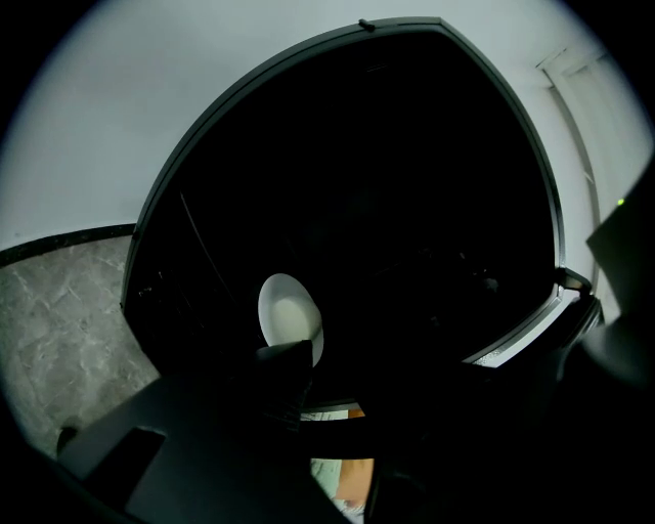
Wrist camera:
**Depth to pixel 284,276, please. Use mm. A rough figure will do.**
Approx. 247 mm.

**Give me the depth of pixel 284,304. Use mm. A rough figure will do.**
Approx. 208 mm.

**Pixel 294,281 — depth, in mm? A rough figure will do.**
Approx. 264 mm.

**Based on this photo, what's the distance between pixel 292,299 and pixel 284,276, in mm? A rough figure will do.**
Approx. 49 mm.

